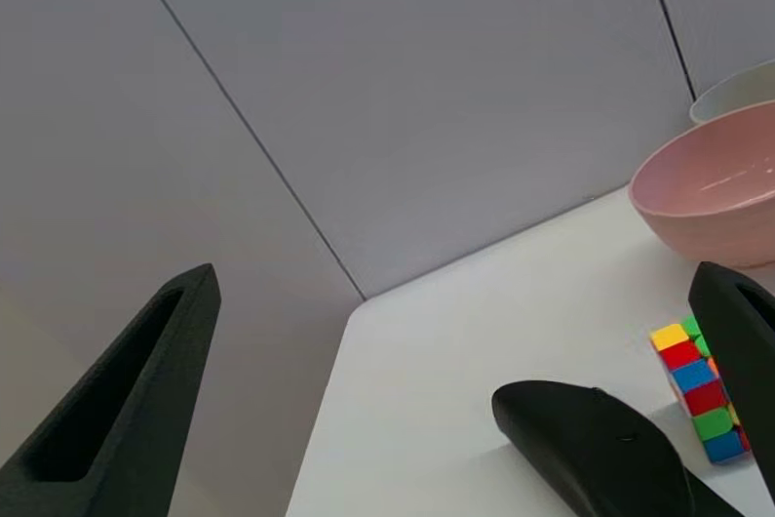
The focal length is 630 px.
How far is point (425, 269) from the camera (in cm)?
71.5
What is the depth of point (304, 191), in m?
0.674
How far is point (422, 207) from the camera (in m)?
0.674
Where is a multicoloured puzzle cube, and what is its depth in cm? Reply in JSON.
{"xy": [677, 340], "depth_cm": 33.8}
